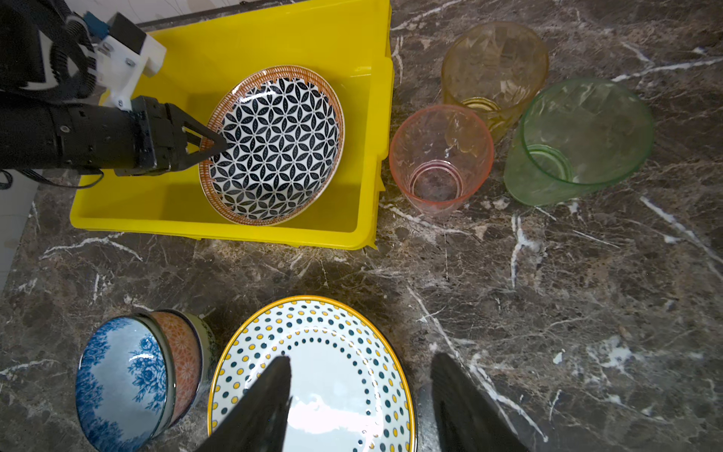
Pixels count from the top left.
Query: Need depth of the point at (659, 243) from the camera.
A. 24 cm
B. 42 cm
Result: A
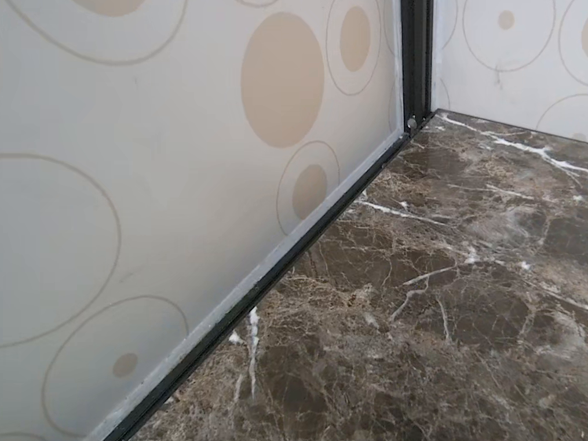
Query: Need depth of the point at (583, 250) from the camera.
A. 19 cm
B. 28 cm
Result: B
